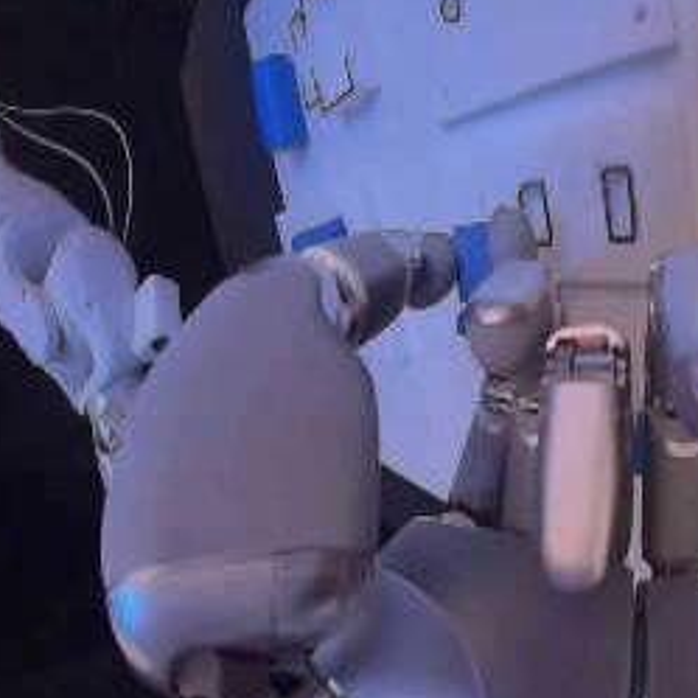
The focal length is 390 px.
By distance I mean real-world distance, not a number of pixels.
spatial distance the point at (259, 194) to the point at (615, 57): 379 mm
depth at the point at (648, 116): 91 mm
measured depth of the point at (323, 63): 207 mm
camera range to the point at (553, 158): 127 mm
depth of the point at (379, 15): 176 mm
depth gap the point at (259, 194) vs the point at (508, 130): 273 mm
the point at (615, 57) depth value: 91 mm
